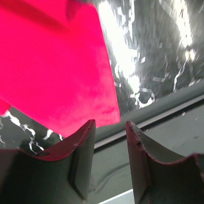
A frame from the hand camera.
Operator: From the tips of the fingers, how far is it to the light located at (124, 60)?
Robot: 9.2 centimetres.
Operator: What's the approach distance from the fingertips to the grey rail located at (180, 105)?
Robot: 8.2 centimetres.
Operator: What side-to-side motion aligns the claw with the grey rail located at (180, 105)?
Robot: 10.6 centimetres to the right.
